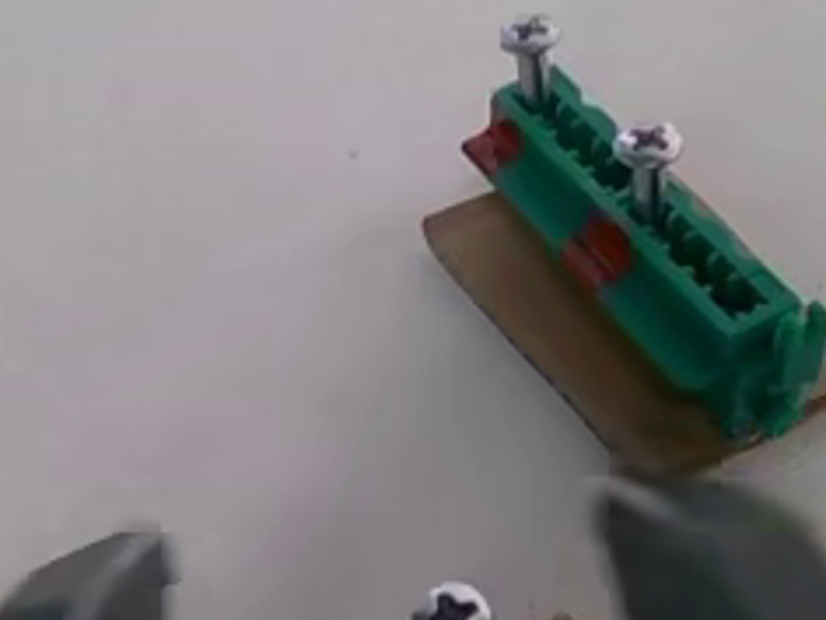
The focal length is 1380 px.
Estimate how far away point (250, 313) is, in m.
0.158
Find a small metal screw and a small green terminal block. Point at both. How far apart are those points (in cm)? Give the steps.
Small metal screw: at (533, 36), depth ≈ 14.9 cm
Small green terminal block: at (680, 285), depth ≈ 12.9 cm
Offset in the image plane ≈ 3.1 cm
Depth offset = 14.9 − 12.9 = 2.0 cm
Straight-line distance = √(offset in the image plane² + depth offset²) = √(3.1² + 2.0²) = 3.7 cm
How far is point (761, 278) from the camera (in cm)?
12.7
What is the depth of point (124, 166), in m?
0.175
